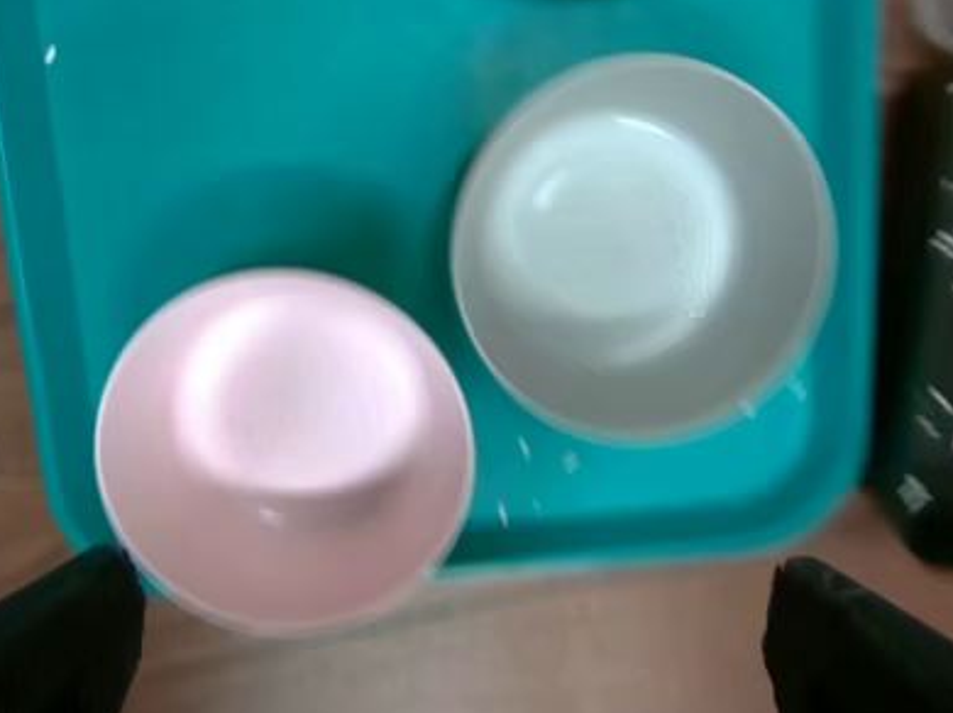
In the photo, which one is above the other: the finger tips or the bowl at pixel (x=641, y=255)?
The bowl at pixel (x=641, y=255)
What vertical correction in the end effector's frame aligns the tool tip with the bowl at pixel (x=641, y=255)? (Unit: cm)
3.6 cm down
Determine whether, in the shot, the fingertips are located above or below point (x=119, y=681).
Above
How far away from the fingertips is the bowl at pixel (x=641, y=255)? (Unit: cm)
About 20.9 cm
